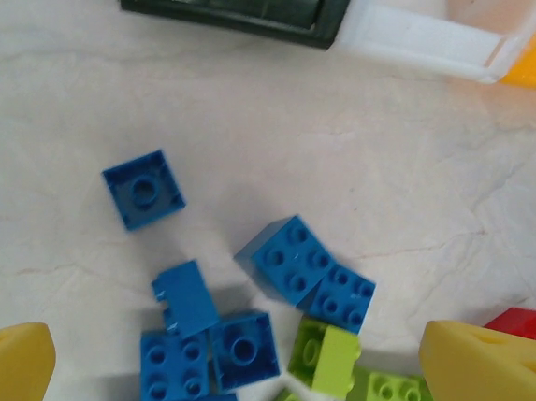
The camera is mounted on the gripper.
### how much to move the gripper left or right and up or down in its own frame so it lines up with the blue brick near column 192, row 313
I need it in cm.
1.9 to the left / 4.6 down

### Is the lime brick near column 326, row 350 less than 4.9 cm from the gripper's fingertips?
nope

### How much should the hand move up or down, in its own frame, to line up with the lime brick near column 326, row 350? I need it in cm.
7.2 down

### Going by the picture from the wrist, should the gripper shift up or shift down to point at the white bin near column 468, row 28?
up

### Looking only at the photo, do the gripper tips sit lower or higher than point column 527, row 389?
higher

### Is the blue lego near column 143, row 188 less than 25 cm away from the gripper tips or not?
yep

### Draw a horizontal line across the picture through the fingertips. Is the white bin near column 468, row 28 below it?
nope

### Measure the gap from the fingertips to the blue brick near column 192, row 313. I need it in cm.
7.8

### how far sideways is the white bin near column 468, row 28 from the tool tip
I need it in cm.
14.0 to the right

